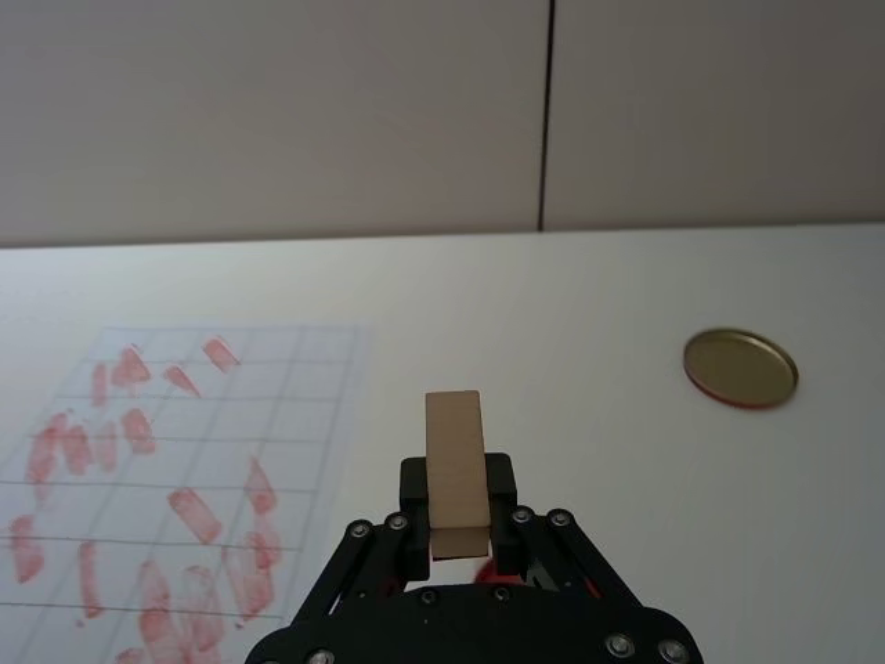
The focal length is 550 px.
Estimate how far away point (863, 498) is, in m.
0.281
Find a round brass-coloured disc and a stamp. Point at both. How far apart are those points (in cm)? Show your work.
Round brass-coloured disc: at (739, 368), depth ≈ 34.4 cm
Stamp: at (454, 457), depth ≈ 15.9 cm
Offset across the image ≈ 18.6 cm
Depth offset = 34.4 − 15.9 = 18.5 cm
Distance = √(offset across the image² + depth offset²) = √(18.6² + 18.5²) = 26.2 cm
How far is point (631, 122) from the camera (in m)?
0.400
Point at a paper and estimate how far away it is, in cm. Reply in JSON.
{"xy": [297, 394], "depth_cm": 35.3}
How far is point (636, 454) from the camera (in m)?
0.309
